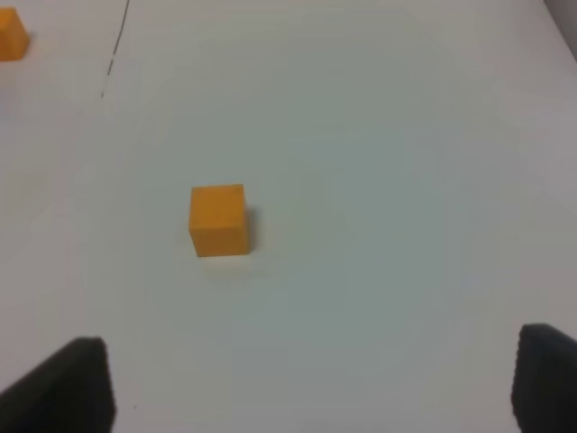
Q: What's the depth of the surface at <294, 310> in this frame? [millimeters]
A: The surface at <294, 310> sits about 377 mm away.
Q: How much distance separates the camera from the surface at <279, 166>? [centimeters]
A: Somewhere near 46.4 cm.
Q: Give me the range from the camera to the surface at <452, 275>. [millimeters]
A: Around 392 mm.
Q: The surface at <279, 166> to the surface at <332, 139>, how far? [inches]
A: I'd say 2.2 in.
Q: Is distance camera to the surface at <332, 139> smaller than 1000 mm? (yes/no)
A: yes
